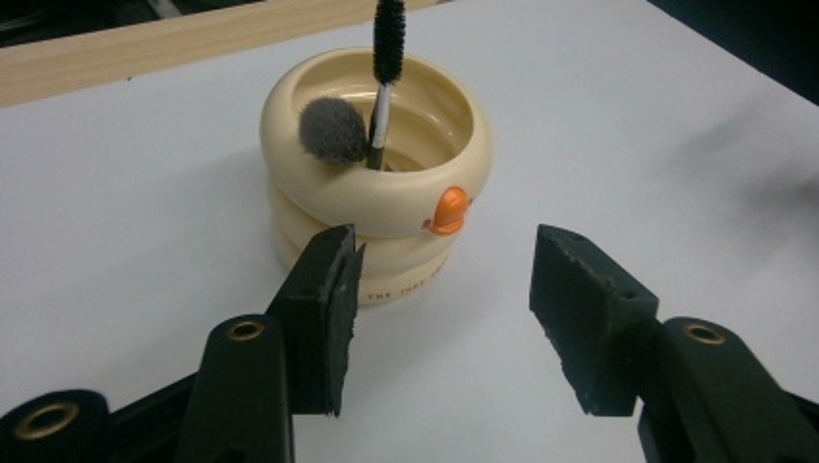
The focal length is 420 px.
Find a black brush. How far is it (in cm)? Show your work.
Position in the image: (331, 120)
Opposite edges: (334, 97), (334, 163)
Span in the image = 163 - 97 = 66 px
True span ≈ 2.1 cm
Distance from the camera = focal length × true span / span in the image = 420 × 2.1 / 66 = 13.4 cm
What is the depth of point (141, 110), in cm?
27.7
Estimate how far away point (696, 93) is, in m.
0.44
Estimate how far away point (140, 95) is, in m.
0.28
